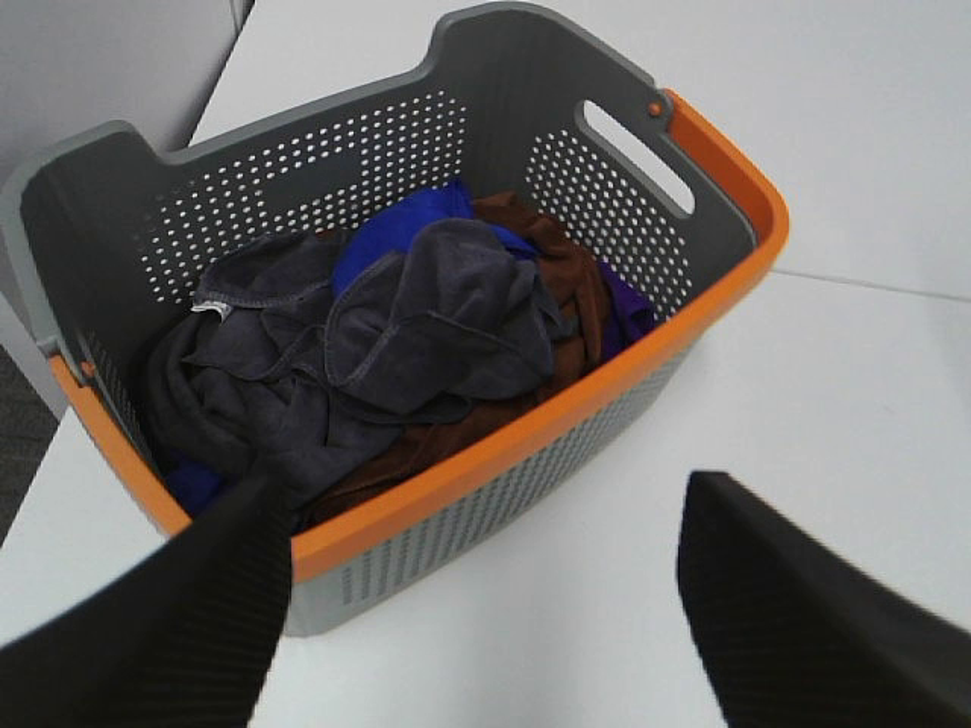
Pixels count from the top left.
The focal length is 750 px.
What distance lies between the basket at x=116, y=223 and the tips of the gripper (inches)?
~15.4 inches.
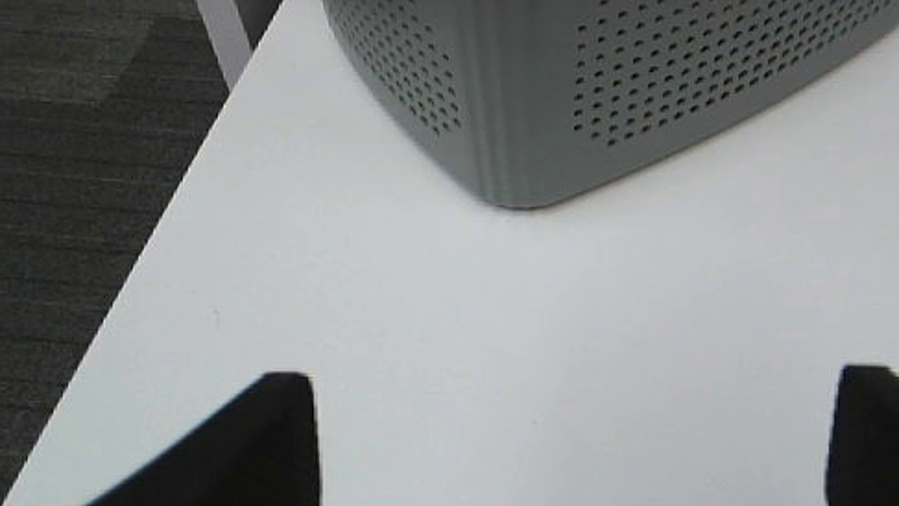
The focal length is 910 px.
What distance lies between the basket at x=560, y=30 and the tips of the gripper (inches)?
~11.1 inches.
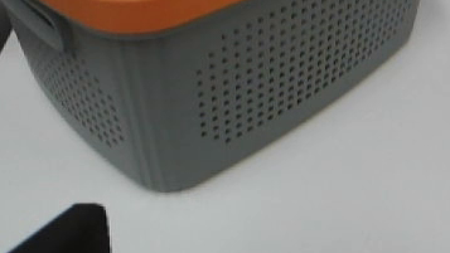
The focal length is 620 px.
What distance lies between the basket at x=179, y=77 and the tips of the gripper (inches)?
~11.7 inches.
